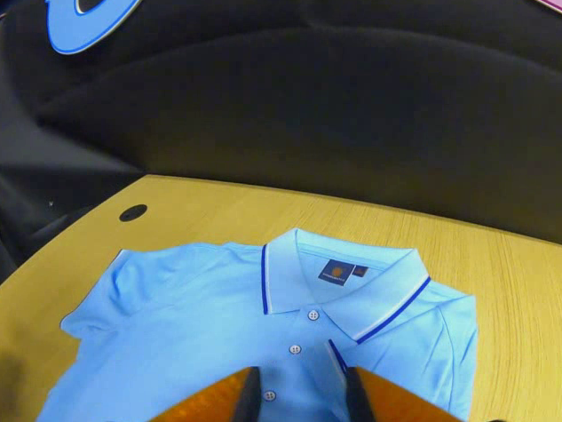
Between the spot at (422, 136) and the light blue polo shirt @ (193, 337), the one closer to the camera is the light blue polo shirt @ (193, 337).
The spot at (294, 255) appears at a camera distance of 29 centimetres.
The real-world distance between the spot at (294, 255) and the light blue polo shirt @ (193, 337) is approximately 14 centimetres.
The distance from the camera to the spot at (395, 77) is 21 centimetres.
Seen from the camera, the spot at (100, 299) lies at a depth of 26 centimetres.
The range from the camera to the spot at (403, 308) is 22 centimetres.
